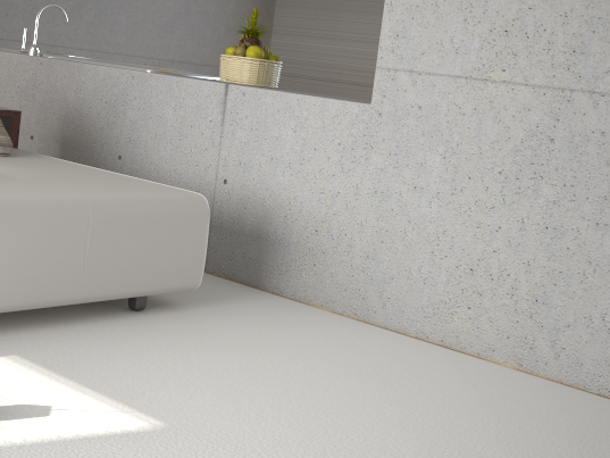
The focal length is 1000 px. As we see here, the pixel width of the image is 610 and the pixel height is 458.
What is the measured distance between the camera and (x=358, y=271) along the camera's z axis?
4.77 meters

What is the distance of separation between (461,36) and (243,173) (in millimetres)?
1429

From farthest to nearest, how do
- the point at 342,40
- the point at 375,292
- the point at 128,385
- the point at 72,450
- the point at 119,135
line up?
the point at 342,40 > the point at 119,135 > the point at 375,292 > the point at 128,385 > the point at 72,450

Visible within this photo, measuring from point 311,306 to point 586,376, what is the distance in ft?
4.64

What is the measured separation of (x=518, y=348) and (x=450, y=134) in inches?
38.1

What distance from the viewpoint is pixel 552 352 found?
163 inches

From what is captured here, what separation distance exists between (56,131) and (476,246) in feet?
9.86

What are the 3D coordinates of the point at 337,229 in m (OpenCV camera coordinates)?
(0.16, 0.00, 4.83)

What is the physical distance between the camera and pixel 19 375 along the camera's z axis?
3.38 m

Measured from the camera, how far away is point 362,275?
15.6 feet

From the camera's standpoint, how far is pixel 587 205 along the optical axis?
4.03 metres

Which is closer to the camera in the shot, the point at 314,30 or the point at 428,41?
the point at 428,41

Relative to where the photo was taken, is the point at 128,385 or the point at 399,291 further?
the point at 399,291

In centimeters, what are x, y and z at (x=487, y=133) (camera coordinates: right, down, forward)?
(79, -41, 430)

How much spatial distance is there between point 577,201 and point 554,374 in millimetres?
717

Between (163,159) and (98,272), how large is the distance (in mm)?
1630

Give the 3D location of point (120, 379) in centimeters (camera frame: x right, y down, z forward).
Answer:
(-63, 51, 347)

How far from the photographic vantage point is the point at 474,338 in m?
4.38

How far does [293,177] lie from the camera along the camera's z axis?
5.00 m

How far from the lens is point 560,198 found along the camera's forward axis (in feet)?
13.4

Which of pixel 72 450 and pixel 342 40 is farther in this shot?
pixel 342 40

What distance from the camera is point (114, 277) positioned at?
13.6 feet

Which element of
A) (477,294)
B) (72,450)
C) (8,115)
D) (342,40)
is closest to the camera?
(72,450)
